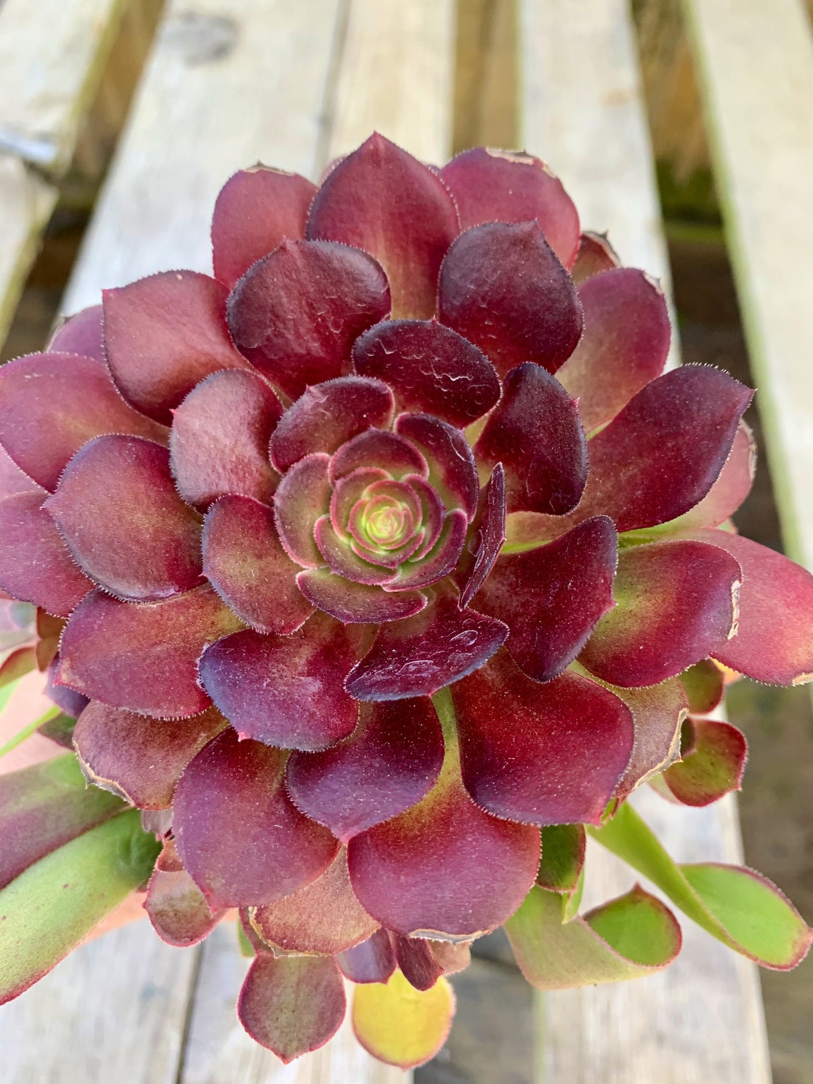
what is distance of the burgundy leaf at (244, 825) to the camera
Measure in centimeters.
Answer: 22.6 cm.
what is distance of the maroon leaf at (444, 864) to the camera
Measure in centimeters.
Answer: 22.5 cm.
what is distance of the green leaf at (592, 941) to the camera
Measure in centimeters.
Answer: 25.5 cm.
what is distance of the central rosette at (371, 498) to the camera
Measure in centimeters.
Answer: 25.6 cm.
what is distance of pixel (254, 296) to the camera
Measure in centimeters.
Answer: 24.0 cm.
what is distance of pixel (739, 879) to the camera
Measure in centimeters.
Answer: 27.2 cm.
